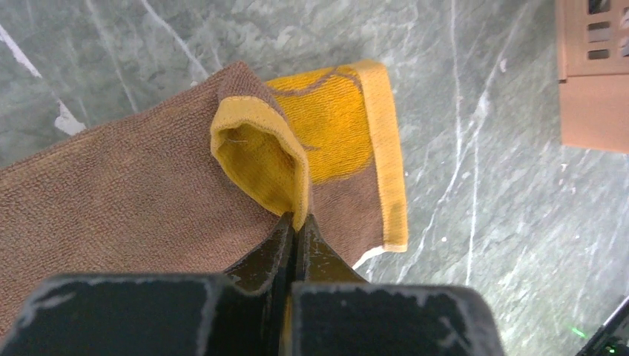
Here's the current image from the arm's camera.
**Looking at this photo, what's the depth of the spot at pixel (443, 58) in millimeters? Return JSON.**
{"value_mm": 211}

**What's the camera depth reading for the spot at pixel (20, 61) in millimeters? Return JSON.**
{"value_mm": 120}

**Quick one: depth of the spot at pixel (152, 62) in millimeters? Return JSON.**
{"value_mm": 139}

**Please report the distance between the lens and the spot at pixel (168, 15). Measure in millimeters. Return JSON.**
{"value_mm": 138}

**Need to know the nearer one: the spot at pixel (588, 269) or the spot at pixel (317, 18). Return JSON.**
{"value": "spot at pixel (317, 18)"}

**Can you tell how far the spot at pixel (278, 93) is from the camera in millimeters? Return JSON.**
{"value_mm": 155}

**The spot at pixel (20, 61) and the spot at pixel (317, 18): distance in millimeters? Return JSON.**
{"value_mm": 129}

